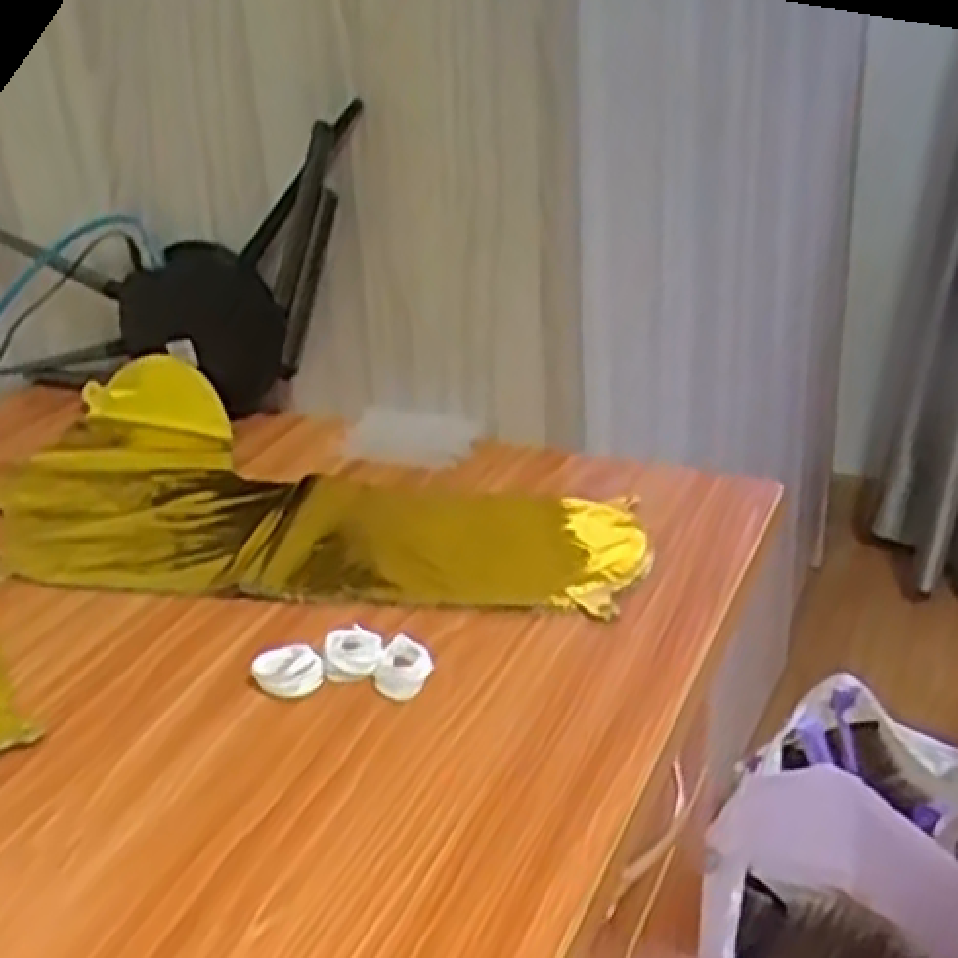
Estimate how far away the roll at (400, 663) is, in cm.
52.9
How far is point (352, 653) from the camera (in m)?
0.535
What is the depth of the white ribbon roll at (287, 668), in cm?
53.1
